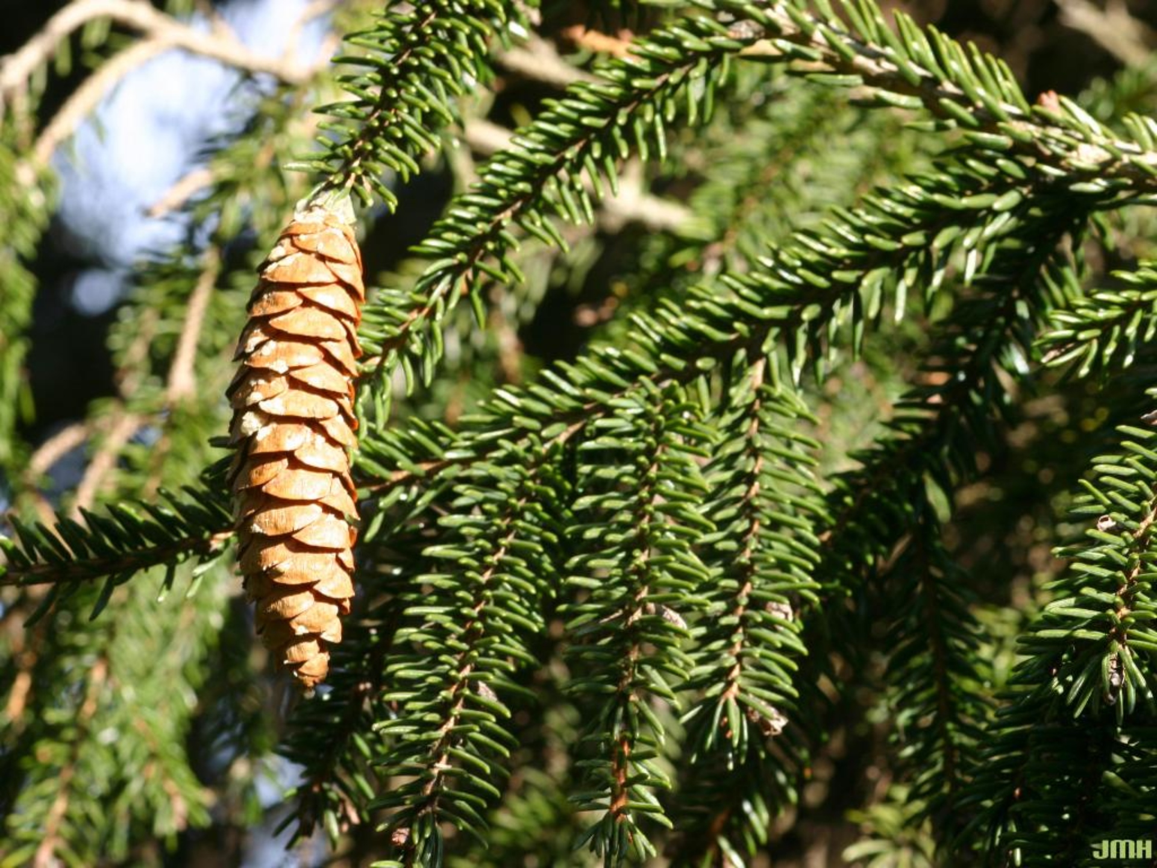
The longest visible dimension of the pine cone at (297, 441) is 3in.
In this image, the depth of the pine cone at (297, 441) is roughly 10in.
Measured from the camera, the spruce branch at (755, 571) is 10in away.
